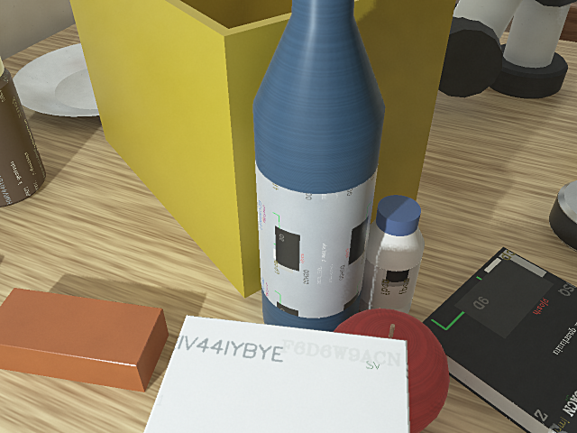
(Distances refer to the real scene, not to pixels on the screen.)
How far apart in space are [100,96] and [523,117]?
501 mm

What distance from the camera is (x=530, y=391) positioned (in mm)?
354

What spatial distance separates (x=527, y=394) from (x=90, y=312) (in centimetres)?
30.7

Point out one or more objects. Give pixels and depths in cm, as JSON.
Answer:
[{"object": "bottle", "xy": [392, 255], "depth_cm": 37.5}, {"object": "block", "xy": [81, 338], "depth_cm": 36.9}]

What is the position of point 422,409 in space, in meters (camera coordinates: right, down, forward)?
(0.077, 0.111, 0.308)

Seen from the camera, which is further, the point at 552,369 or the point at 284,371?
the point at 552,369

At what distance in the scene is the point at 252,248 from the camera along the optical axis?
0.41 m

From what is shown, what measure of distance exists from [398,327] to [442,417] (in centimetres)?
8.5

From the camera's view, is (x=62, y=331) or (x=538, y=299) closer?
(x=62, y=331)

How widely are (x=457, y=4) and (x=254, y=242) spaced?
15.80 inches

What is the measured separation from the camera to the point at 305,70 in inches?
10.63

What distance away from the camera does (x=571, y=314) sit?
1.321 ft

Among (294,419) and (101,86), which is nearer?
(294,419)

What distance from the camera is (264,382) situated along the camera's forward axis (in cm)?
20.1

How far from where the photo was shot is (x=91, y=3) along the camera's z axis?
0.47 meters

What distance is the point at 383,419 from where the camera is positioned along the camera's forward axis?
0.19 m

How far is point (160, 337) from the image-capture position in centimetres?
39.3

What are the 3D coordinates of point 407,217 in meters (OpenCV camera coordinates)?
(0.082, 0.001, 0.365)
